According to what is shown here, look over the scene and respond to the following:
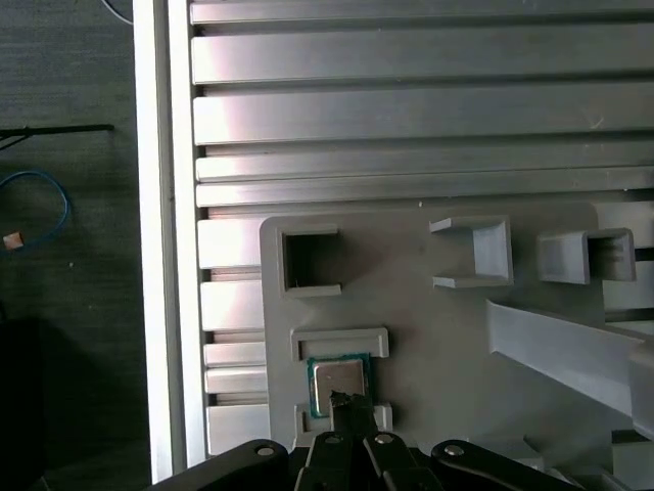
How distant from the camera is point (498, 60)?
0.265 m

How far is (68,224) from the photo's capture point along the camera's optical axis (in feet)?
3.634

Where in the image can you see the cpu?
(333, 381)

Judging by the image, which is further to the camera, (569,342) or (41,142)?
(41,142)

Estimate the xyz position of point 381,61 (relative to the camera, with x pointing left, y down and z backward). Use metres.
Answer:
(-0.036, -0.124, -0.264)

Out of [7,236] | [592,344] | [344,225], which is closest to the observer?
[592,344]

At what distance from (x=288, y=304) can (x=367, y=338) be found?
0.174 feet

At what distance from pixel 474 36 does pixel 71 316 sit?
47.13 inches

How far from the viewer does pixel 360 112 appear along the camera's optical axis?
263mm

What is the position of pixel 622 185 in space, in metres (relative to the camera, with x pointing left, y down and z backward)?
(-0.197, -0.043, -0.267)

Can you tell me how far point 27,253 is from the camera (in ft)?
3.615

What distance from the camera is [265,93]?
26.5 centimetres

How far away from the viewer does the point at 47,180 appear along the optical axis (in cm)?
111.1

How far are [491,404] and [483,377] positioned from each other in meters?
0.018

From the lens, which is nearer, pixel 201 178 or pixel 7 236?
pixel 201 178

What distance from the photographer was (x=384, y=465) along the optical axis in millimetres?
96

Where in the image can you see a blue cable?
(66, 205)

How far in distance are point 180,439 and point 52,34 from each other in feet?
4.282

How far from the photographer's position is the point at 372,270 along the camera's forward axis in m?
0.255
